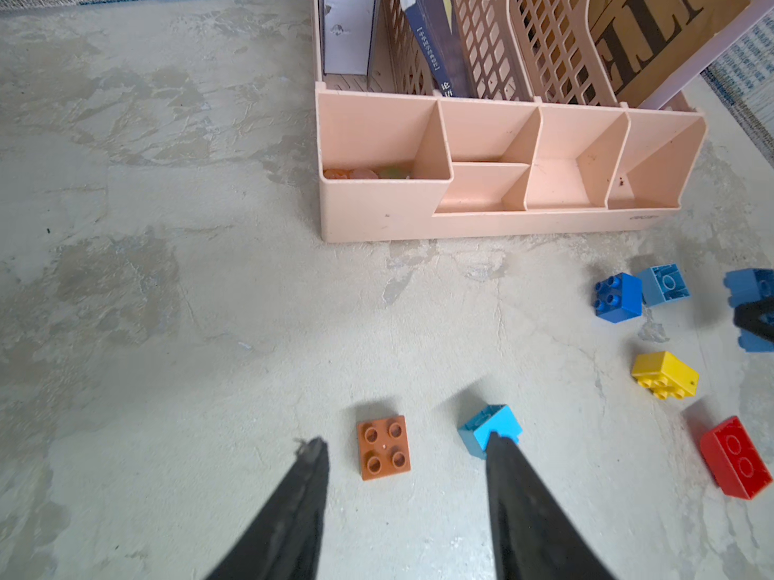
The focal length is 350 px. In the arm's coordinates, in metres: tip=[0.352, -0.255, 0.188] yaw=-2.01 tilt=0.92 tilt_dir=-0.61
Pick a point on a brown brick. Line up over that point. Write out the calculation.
Brown brick: pixel (384, 447)
Where the gripper would land: (364, 440)
Offset right in the image ≈ 0.013 m
Offset up in the image ≈ -0.005 m
Image right, in the arm's axes = (cos(yaw), sin(yaw)) = (cos(-2.01), sin(-2.01)) = (-0.425, -0.905)
Image up, in the arm's axes = (-sin(yaw), cos(yaw)) = (0.905, -0.425)
Move = offset right · image right + offset up · image up = 0.013 · (-0.425, -0.905) + (-0.005) · (0.905, -0.425) = (-0.010, -0.010) m
Target = tip + move = (0.352, -0.255) + (-0.010, -0.010) = (0.342, -0.265) m
Distance to move = √((-0.010)² + (-0.010)²) = 0.014 m
Lined up already (within 0.02 m)? 0.014 < 0.02, so yes
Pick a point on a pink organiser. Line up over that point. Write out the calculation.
Pink organiser: pixel (473, 226)
Where the gripper would land: (364, 440)
Offset right in the image ≈ 0.076 m
Offset up in the image ≈ 0.145 m
Image right, in the arm's axes = (cos(yaw), sin(yaw)) = (cos(-2.01), sin(-2.01)) = (-0.425, -0.905)
Image up, in the arm's axes = (-sin(yaw), cos(yaw)) = (0.905, -0.425)
Move = offset right · image right + offset up · image up = 0.076 · (-0.425, -0.905) + 0.145 · (0.905, -0.425) = (0.099, -0.130) m
Target = tip + move = (0.352, -0.255) + (0.099, -0.130) = (0.451, -0.385) m
Distance to move = √(0.099² + (-0.130)²) = 0.163 m
Lined up already (within 0.02 m)? 0.163 ≥ 0.02, so no
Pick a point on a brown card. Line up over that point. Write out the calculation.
Brown card: pixel (681, 12)
Where the gripper would land: (364, 440)
Offset right in the image ≈ 0.208 m
Offset up in the image ≈ 0.271 m
Image right, in the arm's axes = (cos(yaw), sin(yaw)) = (cos(-2.01), sin(-2.01)) = (-0.425, -0.905)
Image up, in the arm's axes = (-sin(yaw), cos(yaw)) = (0.905, -0.425)
Move = offset right · image right + offset up · image up = 0.208 · (-0.425, -0.905) + 0.271 · (0.905, -0.425) = (0.157, -0.303) m
Target = tip + move = (0.352, -0.255) + (0.157, -0.303) = (0.509, -0.558) m
Distance to move = √(0.157² + (-0.303)²) = 0.341 m
Lined up already (within 0.02 m)? 0.341 ≥ 0.02, so no
